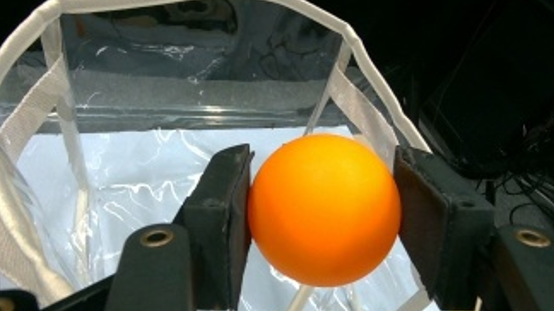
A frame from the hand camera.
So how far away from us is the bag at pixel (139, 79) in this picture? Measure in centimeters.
32.7 cm or so.
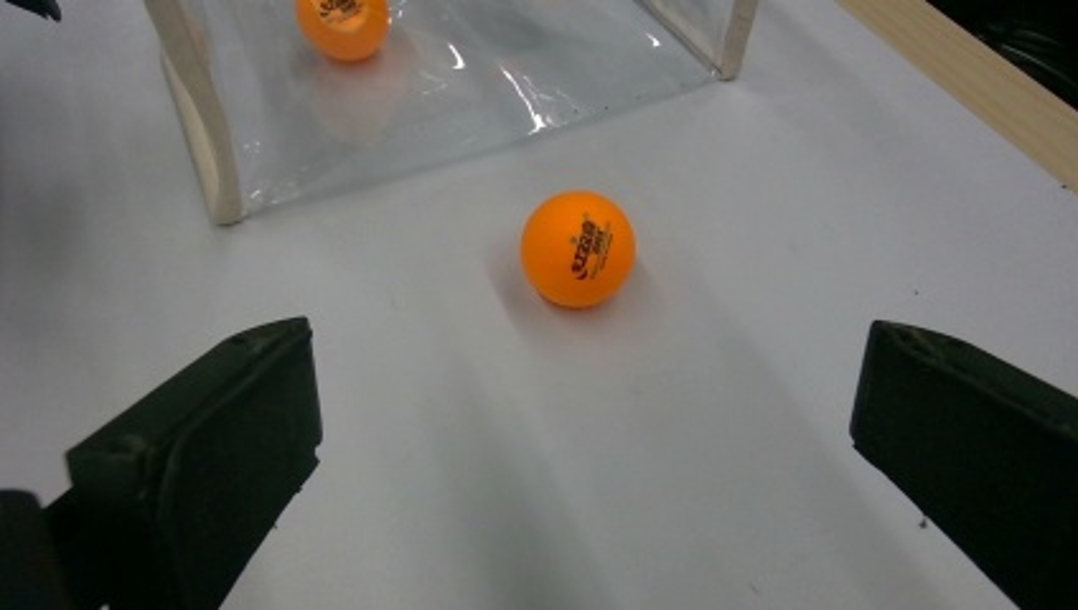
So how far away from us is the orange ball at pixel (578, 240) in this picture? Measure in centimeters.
17.5 cm or so.
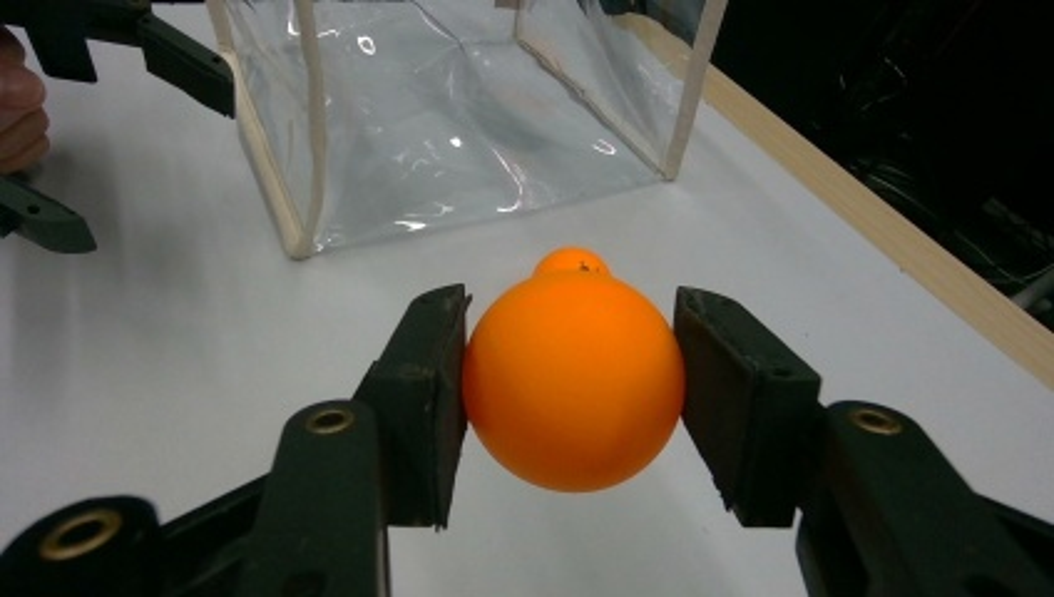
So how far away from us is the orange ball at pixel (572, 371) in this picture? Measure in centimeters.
7.9 cm or so.
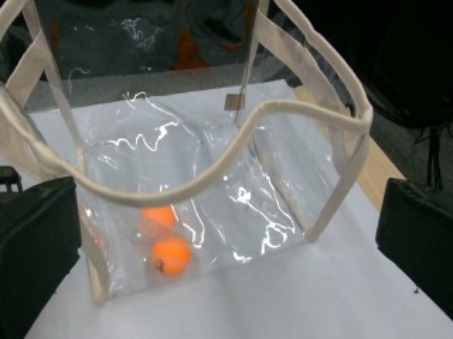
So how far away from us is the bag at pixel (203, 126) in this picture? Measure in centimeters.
44.4 cm or so.
